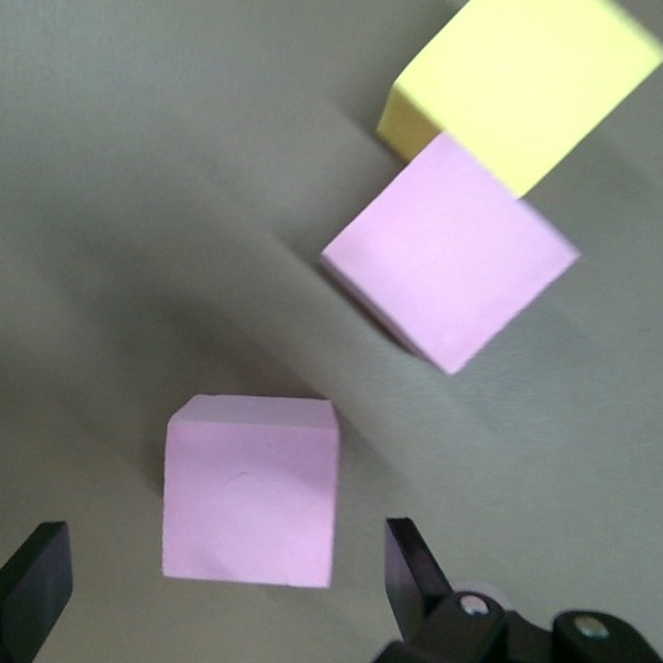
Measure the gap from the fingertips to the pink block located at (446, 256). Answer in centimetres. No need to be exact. 12 centimetres in a straight line.
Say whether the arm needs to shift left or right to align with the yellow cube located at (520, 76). Right!
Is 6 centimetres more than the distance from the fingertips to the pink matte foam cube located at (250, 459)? yes
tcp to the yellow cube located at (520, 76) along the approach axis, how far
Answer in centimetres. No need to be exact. 3 centimetres from the fingertips.
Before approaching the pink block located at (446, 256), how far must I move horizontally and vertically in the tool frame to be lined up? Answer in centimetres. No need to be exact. You'd move 7 centimetres right and 8 centimetres up.
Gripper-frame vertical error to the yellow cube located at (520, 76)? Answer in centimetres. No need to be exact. Shift 14 centimetres up.
